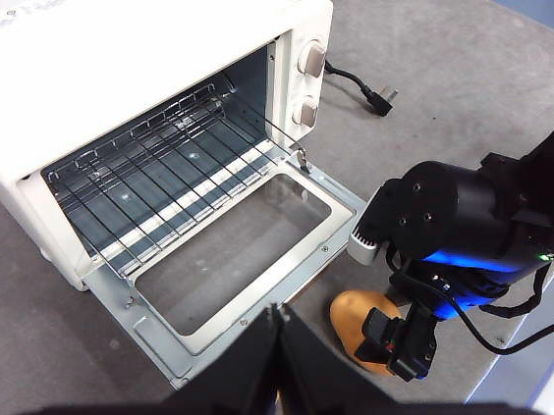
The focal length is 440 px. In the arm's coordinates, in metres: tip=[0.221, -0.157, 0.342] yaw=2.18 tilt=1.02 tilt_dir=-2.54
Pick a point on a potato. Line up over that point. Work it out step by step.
Potato: at (354, 321)
Where the gripper would land: below the image
Error right in the image ≈ 0.076 m
Error up in the image ≈ 0.142 m
Image right, in the arm's axes = (cos(yaw), sin(yaw)) = (cos(2.18), sin(2.18)) = (-0.572, 0.820)
Image up, in the arm's axes = (-sin(yaw), cos(yaw)) = (-0.820, -0.572)
Move = error right · image right + error up · image up = 0.076 · (-0.572, 0.820) + 0.142 · (-0.820, -0.572) = (-0.160, -0.019) m
Target = tip + move = (0.221, -0.157) + (-0.160, -0.019) = (0.061, -0.176) m
Length of the move = √((-0.160)² + (-0.019)²) = 0.161 m
Lined up before moving (within 0.02 m)? 0.161 ≥ 0.02, so no
